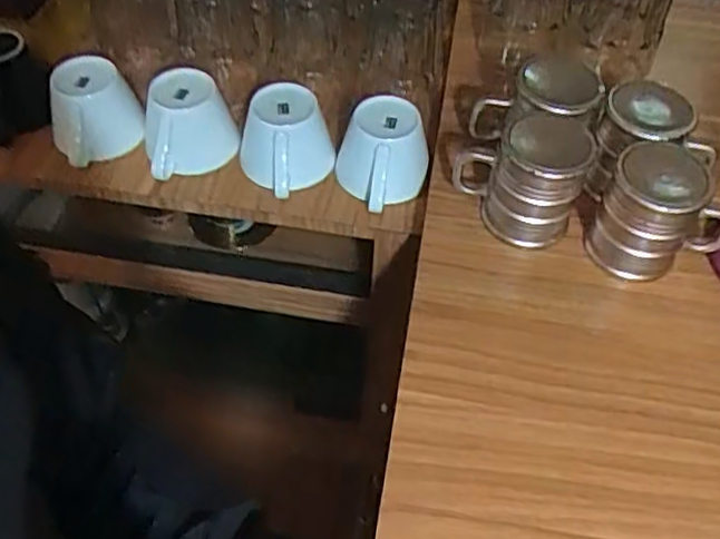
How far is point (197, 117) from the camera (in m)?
0.639
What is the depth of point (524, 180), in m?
0.556
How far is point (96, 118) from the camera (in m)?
0.648
